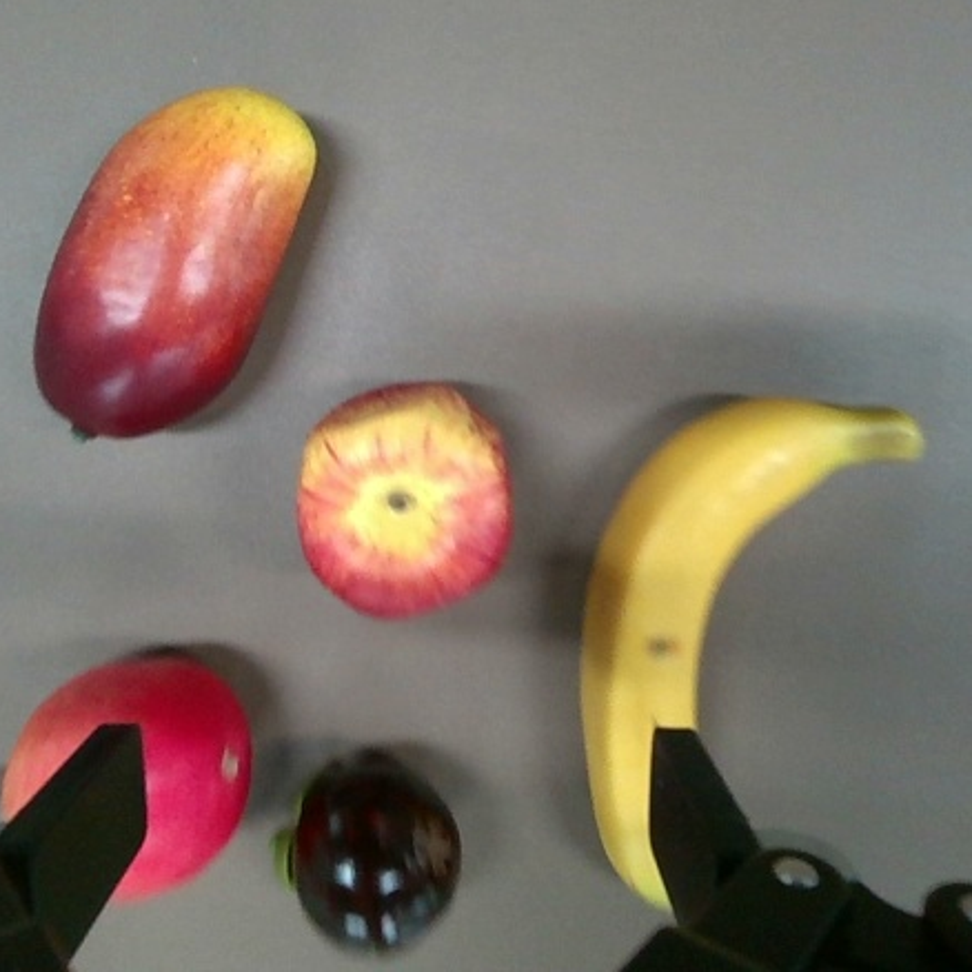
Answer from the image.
Ranked by vertical place in the image, with rank 1 nearest the top edge, which of the apple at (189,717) or the banana has the lower-numbered rank? -> the banana
If this photo were flipped left to right, would the banana appear to the left or right of the apple? -> left
Turning the image 90 degrees clockwise, in which half would the banana land, top or bottom? -> bottom
Which half of the frame is the better place to drop a tool that must not touch the apple, left or right? -> right
From the viewpoint of someone looking back toward the camera, is the fruit at (180,229) on their right or left? -> right
